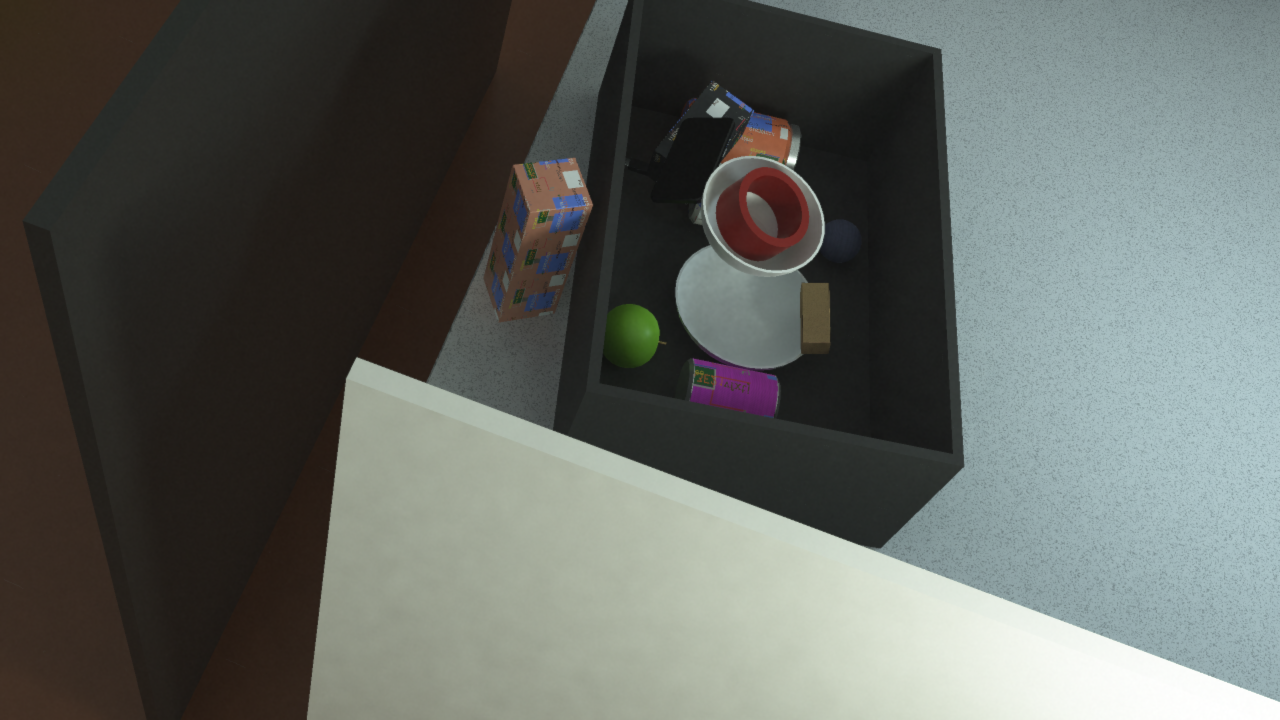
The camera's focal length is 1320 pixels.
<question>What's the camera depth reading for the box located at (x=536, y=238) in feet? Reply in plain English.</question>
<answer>It's about 4.7 ft away.</answer>
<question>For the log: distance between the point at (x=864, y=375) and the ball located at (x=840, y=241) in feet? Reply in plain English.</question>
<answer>0.6 ft</answer>
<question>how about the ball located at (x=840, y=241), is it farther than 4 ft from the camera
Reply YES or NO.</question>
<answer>YES.</answer>
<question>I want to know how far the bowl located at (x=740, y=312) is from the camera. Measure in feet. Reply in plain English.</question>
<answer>Roughly 5.4 ft from the viewpoint.</answer>
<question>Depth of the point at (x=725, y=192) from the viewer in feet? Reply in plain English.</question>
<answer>4.9 ft from the camera.</answer>
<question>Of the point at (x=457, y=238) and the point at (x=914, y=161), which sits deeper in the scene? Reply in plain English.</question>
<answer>The point at (x=457, y=238), I'd say.</answer>
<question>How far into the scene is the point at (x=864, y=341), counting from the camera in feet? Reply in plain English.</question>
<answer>It's roughly 5.5 ft from the lens.</answer>
